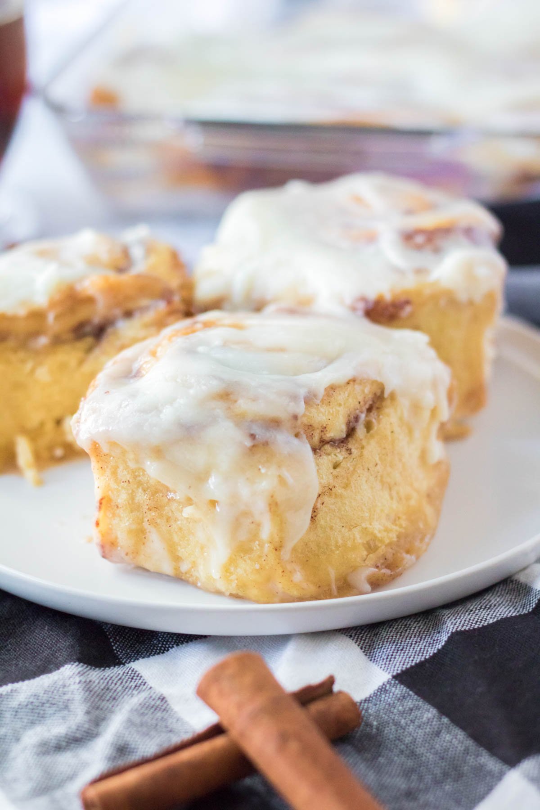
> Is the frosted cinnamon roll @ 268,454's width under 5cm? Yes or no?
no
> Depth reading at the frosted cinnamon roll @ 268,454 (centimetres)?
approximately 28.7cm
